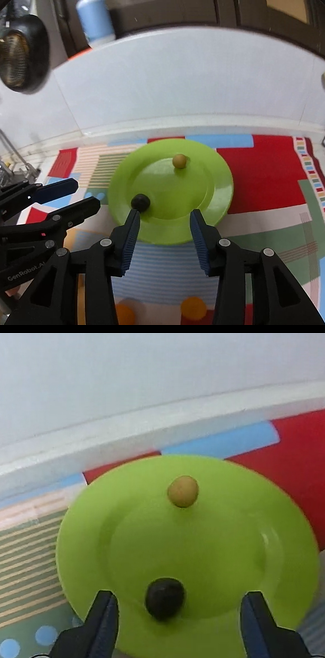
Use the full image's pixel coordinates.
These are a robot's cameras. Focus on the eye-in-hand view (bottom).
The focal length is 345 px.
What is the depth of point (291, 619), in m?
0.236
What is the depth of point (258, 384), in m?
0.400
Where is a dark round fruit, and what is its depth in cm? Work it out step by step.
Location: (165, 598)
Edges: (164, 578), (164, 621)
Span in the image = 621 - 578 = 43 px
Actual span ≈ 3.1 cm
Distance = focal length · actual span / span in the image = 345 · 3.1 / 43 = 24.9 cm
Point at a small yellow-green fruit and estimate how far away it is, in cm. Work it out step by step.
Location: (182, 491)
Edges: (172, 503), (195, 480)
Span in the image = √((195 - 172)² + (503 - 480)²) = 33 px
Actual span ≈ 3.1 cm
Distance = focal length · actual span / span in the image = 345 · 3.1 / 33 = 32.4 cm
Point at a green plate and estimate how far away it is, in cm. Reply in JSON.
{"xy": [256, 575], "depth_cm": 27.6}
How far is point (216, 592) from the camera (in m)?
0.265
